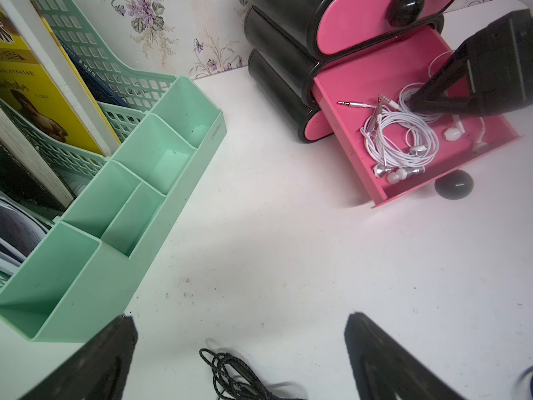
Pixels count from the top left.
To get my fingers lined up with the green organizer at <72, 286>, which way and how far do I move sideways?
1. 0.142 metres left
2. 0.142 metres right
1
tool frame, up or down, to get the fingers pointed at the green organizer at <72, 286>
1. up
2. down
2
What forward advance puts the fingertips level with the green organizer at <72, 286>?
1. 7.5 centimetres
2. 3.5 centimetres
1
